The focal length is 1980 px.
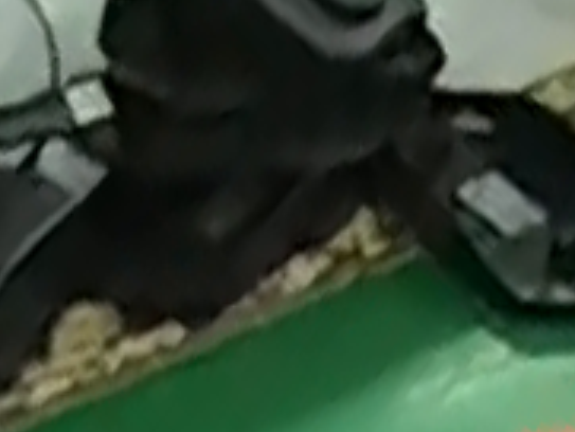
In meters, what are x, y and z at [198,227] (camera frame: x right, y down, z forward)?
(-0.028, 0.003, 0.617)

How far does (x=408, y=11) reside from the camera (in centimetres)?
62.4

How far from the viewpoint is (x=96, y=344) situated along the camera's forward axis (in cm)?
56.9

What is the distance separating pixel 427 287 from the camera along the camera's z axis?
0.628m

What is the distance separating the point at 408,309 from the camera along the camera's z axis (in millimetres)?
635

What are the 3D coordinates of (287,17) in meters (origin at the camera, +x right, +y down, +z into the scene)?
(0.000, -0.061, 0.616)

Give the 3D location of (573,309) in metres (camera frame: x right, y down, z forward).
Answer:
(0.084, 0.027, 0.585)

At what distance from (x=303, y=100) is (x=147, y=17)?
0.055m

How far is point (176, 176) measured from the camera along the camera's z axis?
0.611 m

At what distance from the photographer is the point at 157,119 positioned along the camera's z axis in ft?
1.979

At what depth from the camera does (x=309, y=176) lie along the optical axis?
0.612 m

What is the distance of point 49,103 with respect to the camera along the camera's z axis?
584mm

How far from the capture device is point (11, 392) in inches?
21.61
